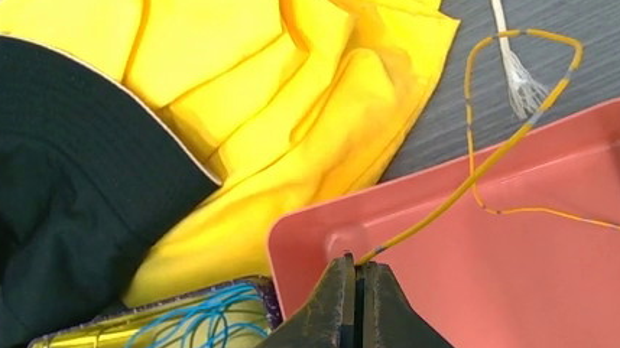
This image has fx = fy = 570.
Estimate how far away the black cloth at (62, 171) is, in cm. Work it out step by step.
True size ≈ 15.6 cm
Endpoints: (62, 55), (62, 327)
Size in the image = 327 - 55 = 272 px
Distance = focal length * true size / size in the image = 570 * 15.6 / 272 = 32.7 cm
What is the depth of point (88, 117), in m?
0.315
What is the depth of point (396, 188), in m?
0.267
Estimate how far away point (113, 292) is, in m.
0.341
